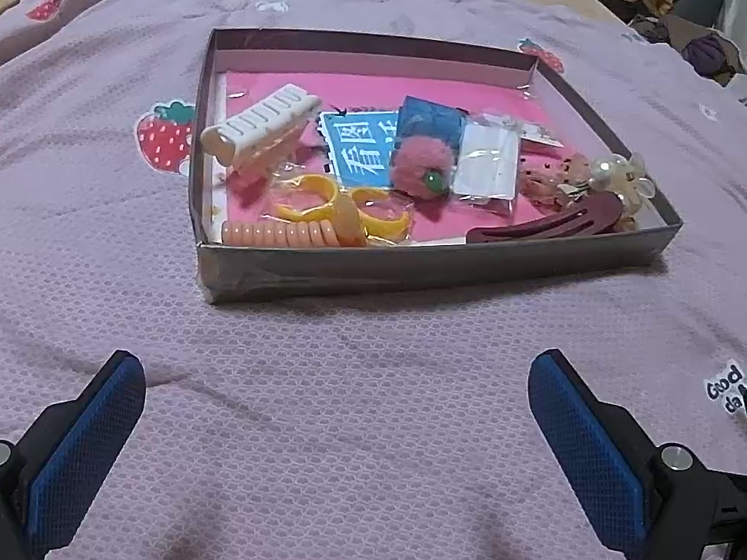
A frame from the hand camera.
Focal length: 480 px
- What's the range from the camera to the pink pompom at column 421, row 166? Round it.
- 26cm
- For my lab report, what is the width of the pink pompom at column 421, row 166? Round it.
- 4cm
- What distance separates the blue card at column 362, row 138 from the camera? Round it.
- 32cm
